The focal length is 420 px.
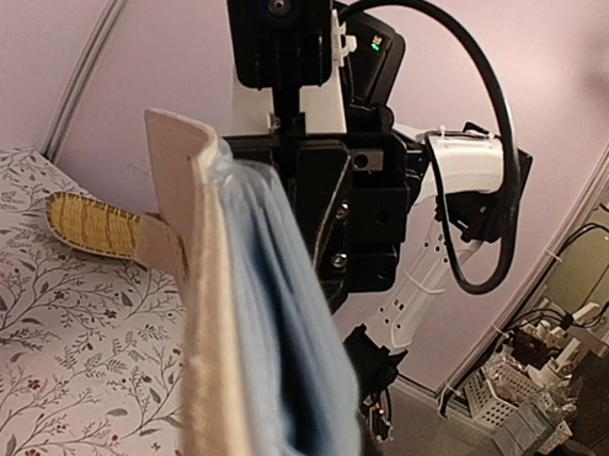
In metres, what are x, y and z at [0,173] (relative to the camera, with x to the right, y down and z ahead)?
(-0.554, -0.089, 0.621)

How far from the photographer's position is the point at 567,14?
0.64 metres

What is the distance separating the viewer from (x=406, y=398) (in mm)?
758

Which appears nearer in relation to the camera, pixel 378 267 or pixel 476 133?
pixel 378 267

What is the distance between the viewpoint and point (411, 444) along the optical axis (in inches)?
24.75

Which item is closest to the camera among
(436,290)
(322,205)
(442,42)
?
(322,205)

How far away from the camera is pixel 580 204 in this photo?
699 millimetres

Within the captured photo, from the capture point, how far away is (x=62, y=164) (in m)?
0.86

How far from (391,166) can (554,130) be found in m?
0.69

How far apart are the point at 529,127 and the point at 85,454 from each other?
0.84 meters

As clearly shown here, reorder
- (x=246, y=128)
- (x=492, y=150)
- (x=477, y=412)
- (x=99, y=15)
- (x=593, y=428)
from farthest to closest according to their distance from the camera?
1. (x=593, y=428)
2. (x=477, y=412)
3. (x=99, y=15)
4. (x=492, y=150)
5. (x=246, y=128)

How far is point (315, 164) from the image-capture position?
0.472 feet

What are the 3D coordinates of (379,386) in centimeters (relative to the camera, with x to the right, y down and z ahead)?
(10.8, 22.9, 57.0)

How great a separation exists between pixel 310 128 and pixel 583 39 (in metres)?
0.79

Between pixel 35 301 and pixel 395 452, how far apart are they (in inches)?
22.18

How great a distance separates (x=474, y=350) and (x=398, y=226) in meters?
0.73

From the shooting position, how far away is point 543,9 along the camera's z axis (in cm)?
64.3

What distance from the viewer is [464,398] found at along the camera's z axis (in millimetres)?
868

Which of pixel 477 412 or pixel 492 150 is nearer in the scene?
pixel 492 150

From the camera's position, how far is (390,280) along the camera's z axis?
0.19m

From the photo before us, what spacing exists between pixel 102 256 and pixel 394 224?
57.9 cm

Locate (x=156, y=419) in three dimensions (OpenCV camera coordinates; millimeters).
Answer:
(-162, 217, 417)

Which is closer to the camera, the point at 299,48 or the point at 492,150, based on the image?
the point at 299,48
